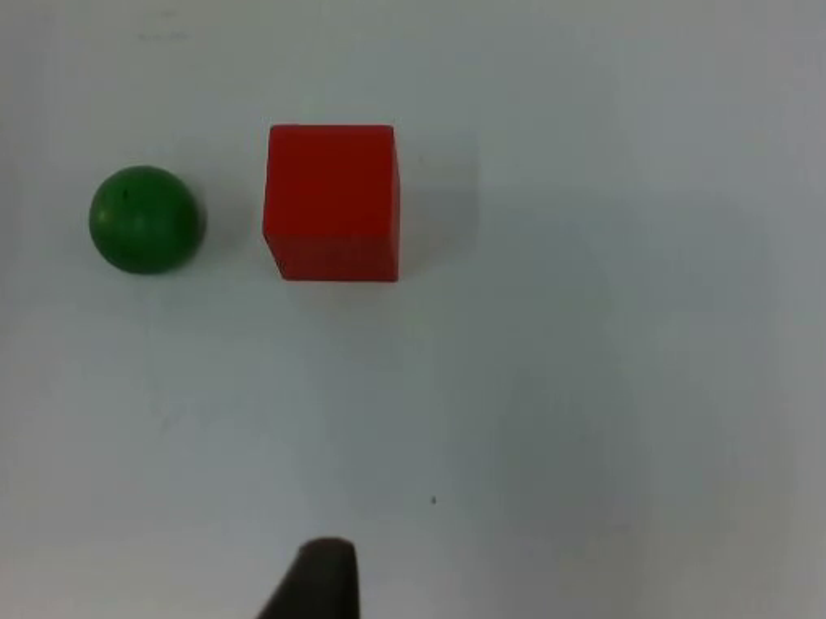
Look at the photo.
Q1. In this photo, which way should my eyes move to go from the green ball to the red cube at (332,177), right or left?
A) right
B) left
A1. A)

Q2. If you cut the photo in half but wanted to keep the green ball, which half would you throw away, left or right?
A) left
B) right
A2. B)

